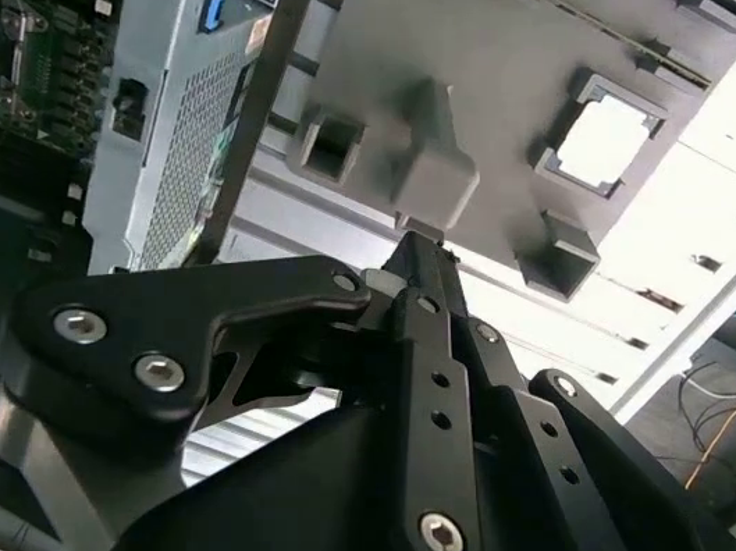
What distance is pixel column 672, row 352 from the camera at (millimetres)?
About 424 millimetres

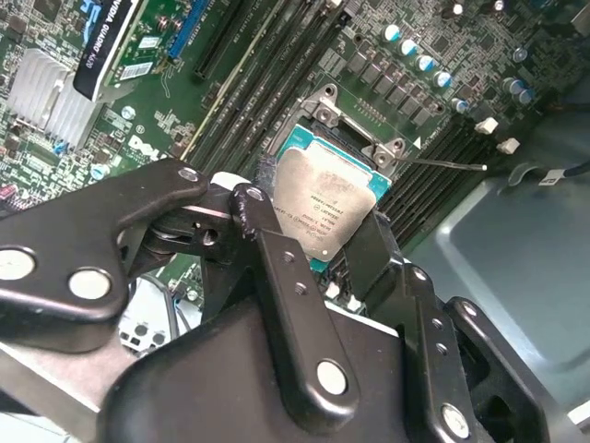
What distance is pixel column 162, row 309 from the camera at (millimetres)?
About 313 millimetres

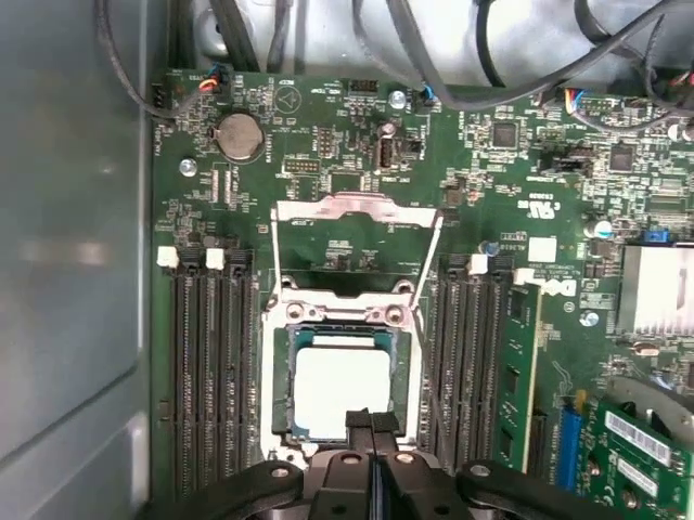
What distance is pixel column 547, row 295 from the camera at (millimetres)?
About 213 millimetres

